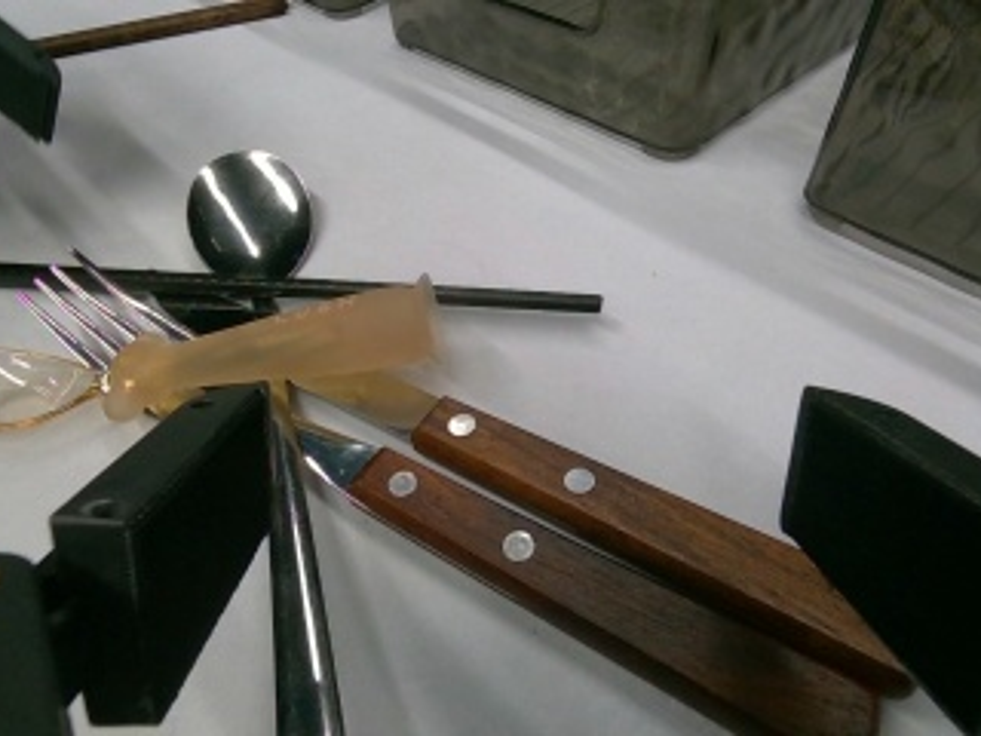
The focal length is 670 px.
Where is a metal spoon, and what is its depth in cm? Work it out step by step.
Position in the image: (249, 197)
Edge pixels: (188, 214), (311, 214)
Apparent span = 311 - 188 = 123 px
Real span ≈ 3.6 cm
Depth = focal length × real span / apparent span = 670 × 3.6 / 123 = 19.6 cm
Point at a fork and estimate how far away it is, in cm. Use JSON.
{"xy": [308, 697], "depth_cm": 11.3}
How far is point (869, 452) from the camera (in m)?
0.08
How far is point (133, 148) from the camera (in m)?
0.25
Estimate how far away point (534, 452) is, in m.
0.13
